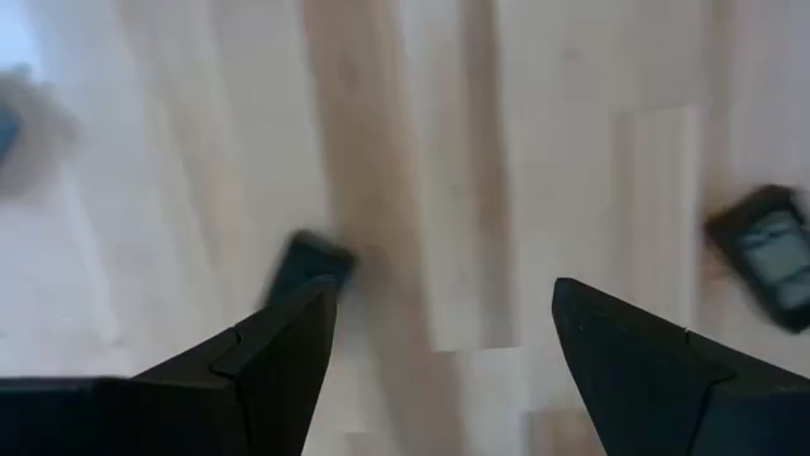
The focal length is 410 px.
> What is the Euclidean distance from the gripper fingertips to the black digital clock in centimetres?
16.2 centimetres
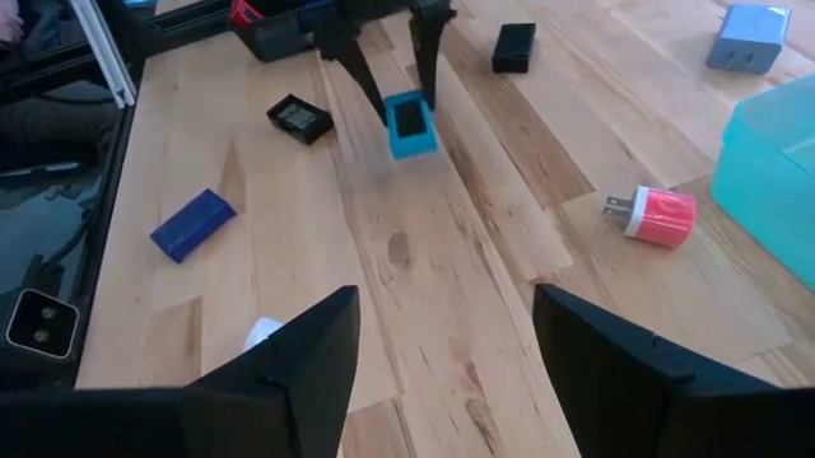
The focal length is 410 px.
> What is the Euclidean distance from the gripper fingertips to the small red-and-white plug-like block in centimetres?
20.4 centimetres
